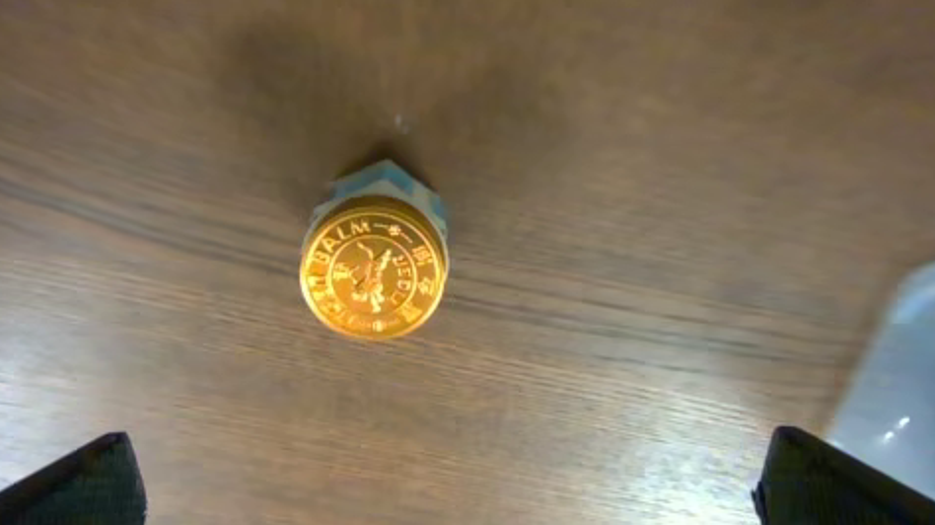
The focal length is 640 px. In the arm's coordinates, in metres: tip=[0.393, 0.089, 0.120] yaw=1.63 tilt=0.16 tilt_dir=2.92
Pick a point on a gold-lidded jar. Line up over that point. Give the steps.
Gold-lidded jar: pixel (373, 245)
Going straight down, the gripper lands at: (441, 270)
Offset right in the image ≈ -0.018 m
Offset up in the image ≈ 0.008 m
Image right, in the arm's axes = (cos(yaw), sin(yaw)) = (cos(1.63), sin(1.63)) = (-0.059, 0.998)
Image up, in the arm's axes = (-sin(yaw), cos(yaw)) = (-0.998, -0.059)
Move = offset right × image right + offset up × image up = -0.018 × (-0.059, 0.998) + 0.008 × (-0.998, -0.059) = (-0.007, -0.018) m
Goal = tip + move = (0.393, 0.089) + (-0.007, -0.018) = (0.386, 0.071) m
Distance to move = √((-0.007)² + (-0.018)²) = 0.019 m
Already lined up (within 0.02 m)? 0.019 < 0.02, so yes
